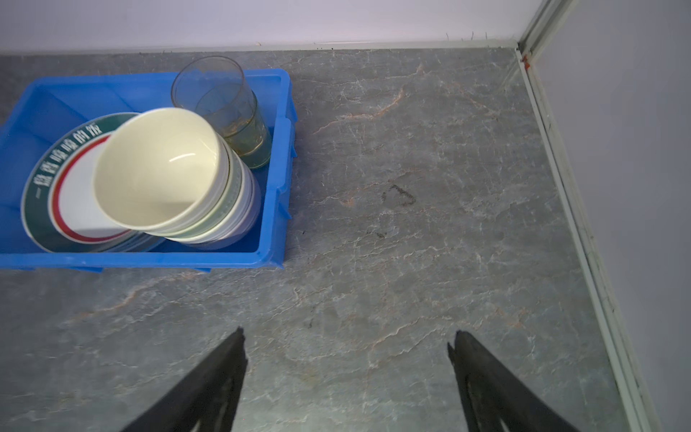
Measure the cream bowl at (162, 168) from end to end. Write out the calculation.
Real size ≈ 11.8 cm
Opposite edges: (117, 129), (203, 216)
Size in pixels = sqrt((203 - 117)^2 + (216 - 129)^2) = 122 px
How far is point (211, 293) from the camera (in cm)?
32.1
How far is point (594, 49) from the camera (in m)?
0.36
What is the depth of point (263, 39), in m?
0.50
